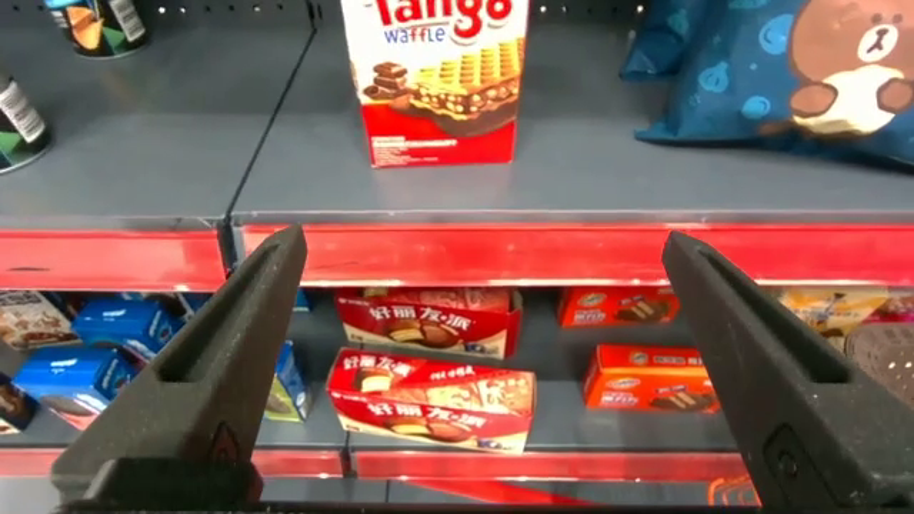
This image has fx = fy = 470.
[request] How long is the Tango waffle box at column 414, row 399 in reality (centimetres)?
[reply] 23.1 cm
